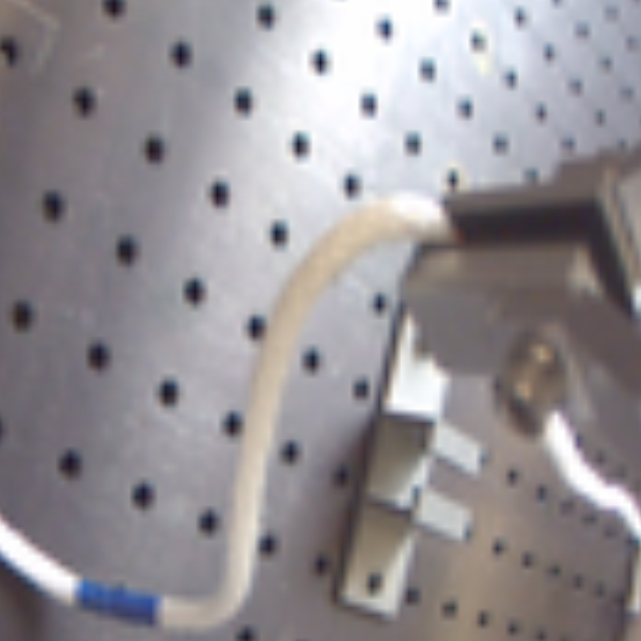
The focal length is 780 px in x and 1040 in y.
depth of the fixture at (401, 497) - 274 millimetres
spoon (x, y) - spoon not found
